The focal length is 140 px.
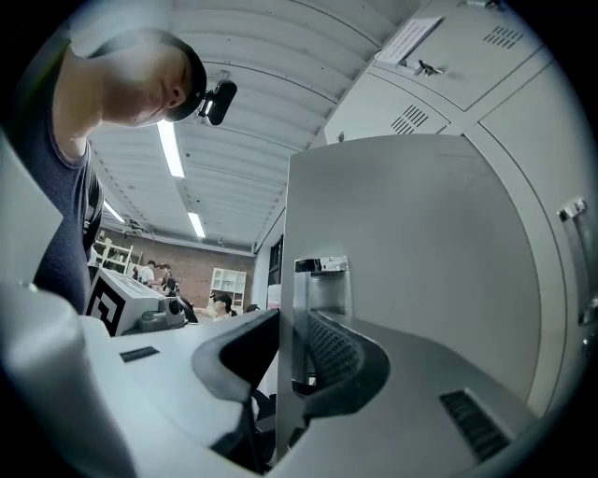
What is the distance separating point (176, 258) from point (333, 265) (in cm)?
513.2

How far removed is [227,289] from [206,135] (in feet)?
12.75

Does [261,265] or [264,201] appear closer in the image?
[264,201]

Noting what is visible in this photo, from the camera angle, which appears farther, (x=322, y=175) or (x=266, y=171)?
(x=266, y=171)

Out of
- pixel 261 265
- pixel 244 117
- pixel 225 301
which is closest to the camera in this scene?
pixel 244 117

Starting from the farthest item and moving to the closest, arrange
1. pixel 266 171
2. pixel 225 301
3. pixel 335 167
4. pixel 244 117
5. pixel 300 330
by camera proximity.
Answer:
pixel 266 171 → pixel 225 301 → pixel 244 117 → pixel 335 167 → pixel 300 330

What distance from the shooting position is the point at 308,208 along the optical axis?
12.8cm

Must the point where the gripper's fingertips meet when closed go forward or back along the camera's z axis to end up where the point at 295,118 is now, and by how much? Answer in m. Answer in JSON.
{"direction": "forward", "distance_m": 1.125}

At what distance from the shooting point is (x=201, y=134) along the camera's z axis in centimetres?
128.4

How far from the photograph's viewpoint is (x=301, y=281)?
11.0cm

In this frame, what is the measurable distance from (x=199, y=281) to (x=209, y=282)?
32.4 centimetres

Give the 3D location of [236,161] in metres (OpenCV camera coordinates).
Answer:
(-0.831, -1.112, 1.729)

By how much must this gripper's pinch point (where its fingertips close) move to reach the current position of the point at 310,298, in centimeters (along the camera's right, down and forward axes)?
(1.8, -0.9, 0.0)

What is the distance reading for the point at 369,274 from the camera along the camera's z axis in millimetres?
98

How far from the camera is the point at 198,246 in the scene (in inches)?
145.51

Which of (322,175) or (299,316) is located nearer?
(299,316)

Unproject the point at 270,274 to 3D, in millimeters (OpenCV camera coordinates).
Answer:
(-695, 848, 3658)

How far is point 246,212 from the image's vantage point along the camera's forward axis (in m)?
2.87

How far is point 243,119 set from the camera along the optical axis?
1200 millimetres

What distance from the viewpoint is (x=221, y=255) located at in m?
4.18

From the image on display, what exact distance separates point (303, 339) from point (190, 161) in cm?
250.3

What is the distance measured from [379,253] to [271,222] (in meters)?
2.98

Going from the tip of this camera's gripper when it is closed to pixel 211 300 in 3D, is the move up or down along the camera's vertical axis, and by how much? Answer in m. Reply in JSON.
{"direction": "down", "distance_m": 0.705}

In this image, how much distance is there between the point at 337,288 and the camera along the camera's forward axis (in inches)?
4.03

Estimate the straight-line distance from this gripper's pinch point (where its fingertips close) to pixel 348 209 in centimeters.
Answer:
9.6

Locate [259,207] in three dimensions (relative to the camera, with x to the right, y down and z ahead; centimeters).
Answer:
(-75.5, -69.0, 275.6)

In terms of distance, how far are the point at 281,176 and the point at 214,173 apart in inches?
41.14
